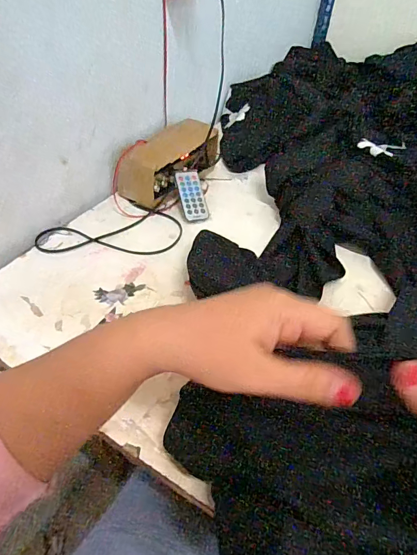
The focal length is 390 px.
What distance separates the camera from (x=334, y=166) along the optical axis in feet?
2.131

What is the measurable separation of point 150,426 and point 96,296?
177 millimetres

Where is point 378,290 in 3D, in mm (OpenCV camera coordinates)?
(228, 16, 522)

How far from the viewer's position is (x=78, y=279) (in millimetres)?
497

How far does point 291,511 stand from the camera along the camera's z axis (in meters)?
0.338

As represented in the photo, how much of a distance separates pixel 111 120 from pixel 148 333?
1.471 ft

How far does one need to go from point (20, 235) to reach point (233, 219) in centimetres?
30.7

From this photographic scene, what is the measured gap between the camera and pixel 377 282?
535 millimetres

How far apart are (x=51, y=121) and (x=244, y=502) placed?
0.477m

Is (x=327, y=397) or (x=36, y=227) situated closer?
(x=327, y=397)

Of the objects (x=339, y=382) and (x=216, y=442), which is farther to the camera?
(x=216, y=442)

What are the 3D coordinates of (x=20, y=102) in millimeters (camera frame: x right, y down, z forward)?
(-217, -202, 437)

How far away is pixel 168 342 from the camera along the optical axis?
0.228 meters

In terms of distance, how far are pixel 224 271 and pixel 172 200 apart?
19.9cm

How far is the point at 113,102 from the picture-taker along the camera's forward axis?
0.560m

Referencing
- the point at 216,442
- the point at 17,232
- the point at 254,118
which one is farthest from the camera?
the point at 254,118

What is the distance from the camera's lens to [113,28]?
19.87 inches

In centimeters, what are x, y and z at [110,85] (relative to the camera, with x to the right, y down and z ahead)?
(-14.0, -27.5, 54.0)

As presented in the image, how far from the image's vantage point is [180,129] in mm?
649

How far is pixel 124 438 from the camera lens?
371 millimetres

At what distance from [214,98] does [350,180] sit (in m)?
0.342

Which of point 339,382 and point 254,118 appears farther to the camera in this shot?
point 254,118

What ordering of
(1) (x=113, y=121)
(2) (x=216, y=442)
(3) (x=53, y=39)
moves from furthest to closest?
(1) (x=113, y=121)
(3) (x=53, y=39)
(2) (x=216, y=442)
